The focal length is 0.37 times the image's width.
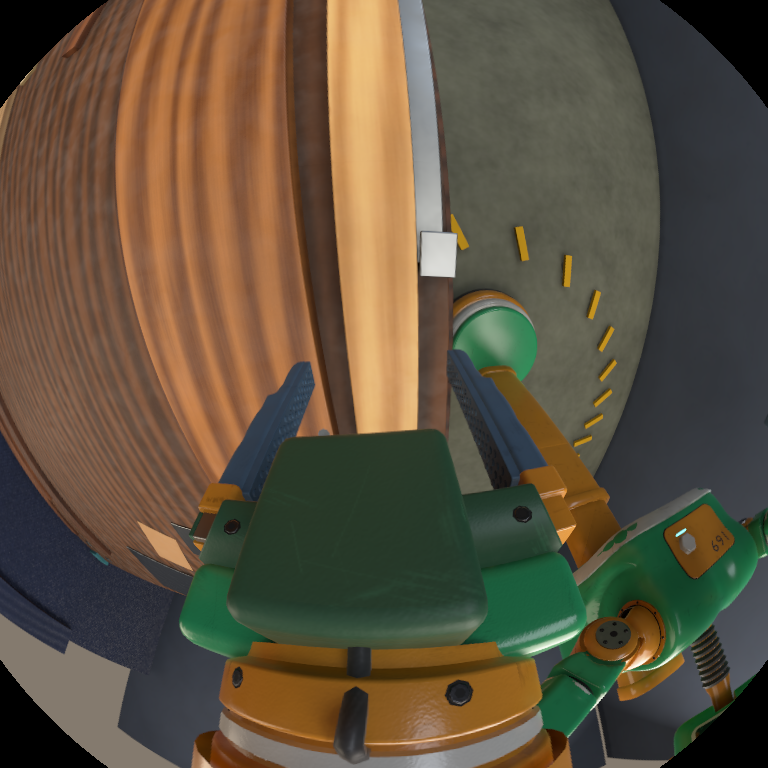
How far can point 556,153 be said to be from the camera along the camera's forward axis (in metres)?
0.74

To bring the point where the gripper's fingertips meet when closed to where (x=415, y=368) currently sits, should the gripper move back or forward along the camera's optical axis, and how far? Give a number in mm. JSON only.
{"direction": "forward", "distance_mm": 159}

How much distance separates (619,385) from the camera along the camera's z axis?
1.29 meters

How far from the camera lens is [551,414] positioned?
4.492 ft

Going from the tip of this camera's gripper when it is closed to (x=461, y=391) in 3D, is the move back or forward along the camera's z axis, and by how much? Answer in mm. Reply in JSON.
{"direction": "back", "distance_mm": 36}

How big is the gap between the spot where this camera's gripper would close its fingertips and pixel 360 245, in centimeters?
15.9

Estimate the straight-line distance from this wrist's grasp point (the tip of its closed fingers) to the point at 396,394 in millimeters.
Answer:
178

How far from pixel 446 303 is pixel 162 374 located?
1.287 feet

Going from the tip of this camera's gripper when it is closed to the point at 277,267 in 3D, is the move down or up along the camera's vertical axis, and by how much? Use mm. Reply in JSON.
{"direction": "up", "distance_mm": 109}

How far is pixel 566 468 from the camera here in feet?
1.78

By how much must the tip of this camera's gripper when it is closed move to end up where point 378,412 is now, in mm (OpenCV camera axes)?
(-4, 45, 188)

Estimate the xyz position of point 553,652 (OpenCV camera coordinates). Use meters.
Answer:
(1.347, 2.134, 1.238)

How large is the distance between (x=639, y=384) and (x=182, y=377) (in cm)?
201.7

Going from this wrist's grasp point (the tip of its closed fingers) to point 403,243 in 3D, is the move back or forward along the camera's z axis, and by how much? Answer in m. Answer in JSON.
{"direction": "forward", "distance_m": 0.091}

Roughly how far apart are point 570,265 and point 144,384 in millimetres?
1432

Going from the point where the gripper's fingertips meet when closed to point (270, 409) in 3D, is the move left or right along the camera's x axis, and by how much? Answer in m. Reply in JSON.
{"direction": "left", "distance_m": 0.048}

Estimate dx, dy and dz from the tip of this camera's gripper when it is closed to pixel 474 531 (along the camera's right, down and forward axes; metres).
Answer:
(0.022, 0.041, -0.116)

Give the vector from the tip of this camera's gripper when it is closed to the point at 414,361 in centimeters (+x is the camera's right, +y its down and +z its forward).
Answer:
(3.8, -1.6, 15.5)

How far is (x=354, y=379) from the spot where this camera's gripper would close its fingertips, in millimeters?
168

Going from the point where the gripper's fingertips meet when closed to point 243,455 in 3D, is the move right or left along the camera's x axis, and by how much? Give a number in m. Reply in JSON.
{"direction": "left", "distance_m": 0.048}
